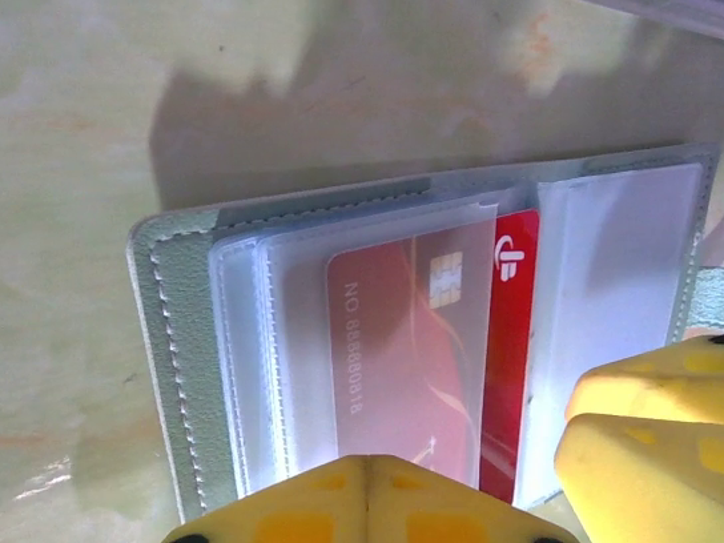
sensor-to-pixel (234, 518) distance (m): 0.068
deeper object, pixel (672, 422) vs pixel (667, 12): pixel (667, 12)
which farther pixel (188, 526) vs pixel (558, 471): pixel (558, 471)
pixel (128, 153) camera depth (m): 0.079
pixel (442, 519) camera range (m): 0.069
